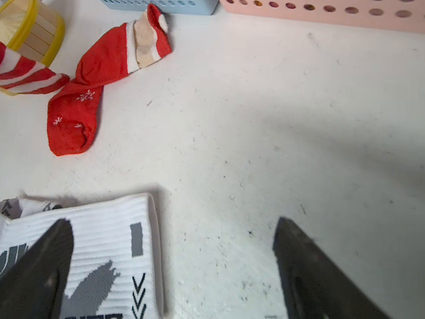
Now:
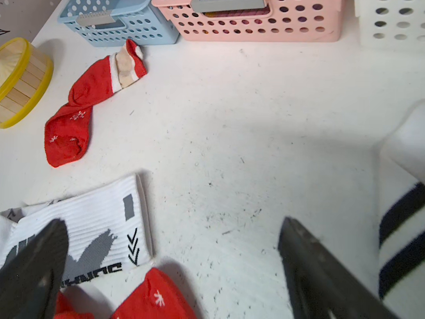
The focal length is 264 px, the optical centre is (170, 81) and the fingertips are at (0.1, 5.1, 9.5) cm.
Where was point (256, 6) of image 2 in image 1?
out of view
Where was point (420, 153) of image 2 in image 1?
out of view
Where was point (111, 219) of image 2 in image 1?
[115, 247]
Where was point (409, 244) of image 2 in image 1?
out of view
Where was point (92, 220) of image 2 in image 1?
[92, 242]
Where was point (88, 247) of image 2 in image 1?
[84, 282]
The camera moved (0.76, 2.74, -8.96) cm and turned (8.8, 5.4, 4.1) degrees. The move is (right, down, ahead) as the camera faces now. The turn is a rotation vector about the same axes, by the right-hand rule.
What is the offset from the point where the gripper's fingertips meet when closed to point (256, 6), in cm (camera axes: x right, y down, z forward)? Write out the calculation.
In image 1: out of view, so can't triangulate
Depth ≈ 25.3 cm
Right of the camera ≈ 8.3 cm
Down from the camera ≈ -6.7 cm
From the fingertips = (right, down, depth) − fingertips = (8.3, -6.7, 25.3) − (0.1, 5.1, 9.5) = (8.2, -11.8, 15.8) cm
Between the fingers? no
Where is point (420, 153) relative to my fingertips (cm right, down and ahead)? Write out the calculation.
In image 1: out of view, so can't triangulate
Depth ≈ 19.1 cm
Right of the camera ≈ 18.2 cm
Down from the camera ≈ 4.9 cm
From the fingertips = (right, down, depth) − fingertips = (18.2, 4.9, 19.1) − (0.1, 5.1, 9.5) = (18.1, -0.2, 9.6) cm
Between the fingers? no
